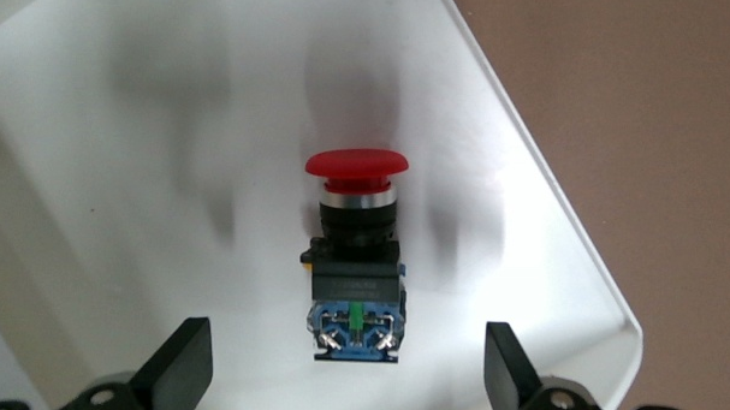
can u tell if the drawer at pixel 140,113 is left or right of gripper Left
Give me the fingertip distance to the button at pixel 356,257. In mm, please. 26 millimeters
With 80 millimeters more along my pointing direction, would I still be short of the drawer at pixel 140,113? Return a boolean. False
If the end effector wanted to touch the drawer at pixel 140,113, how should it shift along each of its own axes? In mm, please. 95 millimeters to the left / 76 millimeters up / 49 millimeters forward
